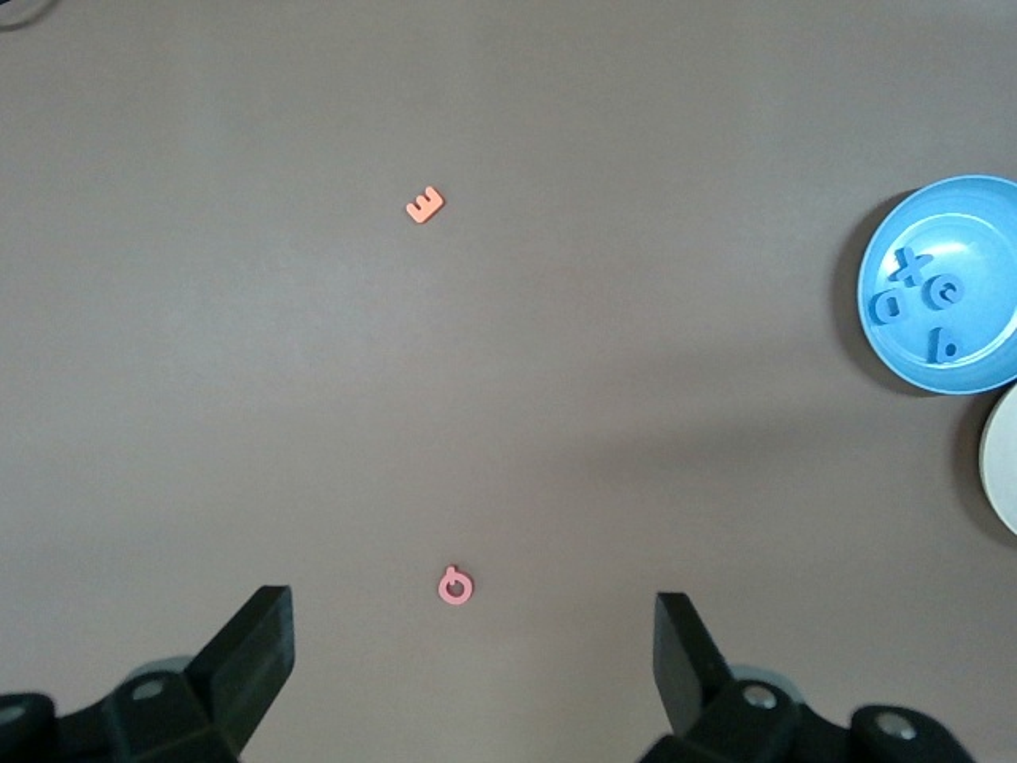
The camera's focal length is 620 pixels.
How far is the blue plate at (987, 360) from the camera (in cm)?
56.4
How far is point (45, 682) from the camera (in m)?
0.626
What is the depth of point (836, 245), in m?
0.579
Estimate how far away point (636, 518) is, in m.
0.605
